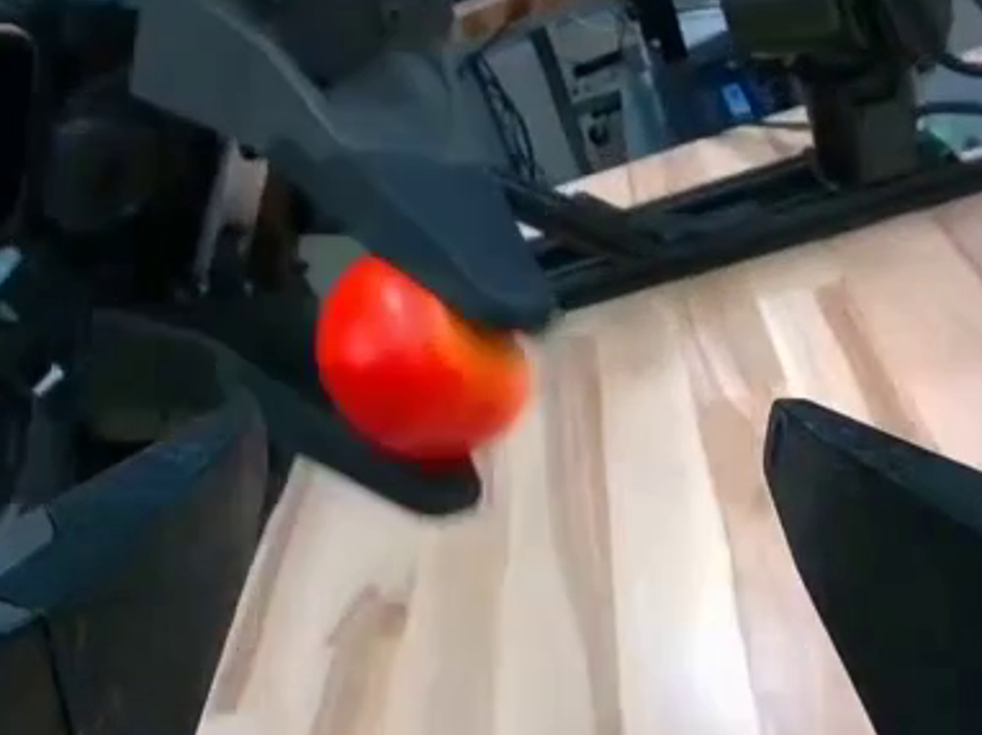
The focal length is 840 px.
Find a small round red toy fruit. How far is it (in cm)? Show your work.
Location: (425, 376)
Opposite edges: (322, 318), (504, 425)
Apparent size = √((504 − 322)² + (425 − 318)²) = 211 px
Physical size ≈ 3.0 cm
Distance = focal length × physical size / apparent size = 840 × 3.0 / 211 = 11.9 cm
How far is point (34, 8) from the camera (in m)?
0.152
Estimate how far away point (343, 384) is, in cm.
11.9
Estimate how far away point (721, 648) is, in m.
0.289
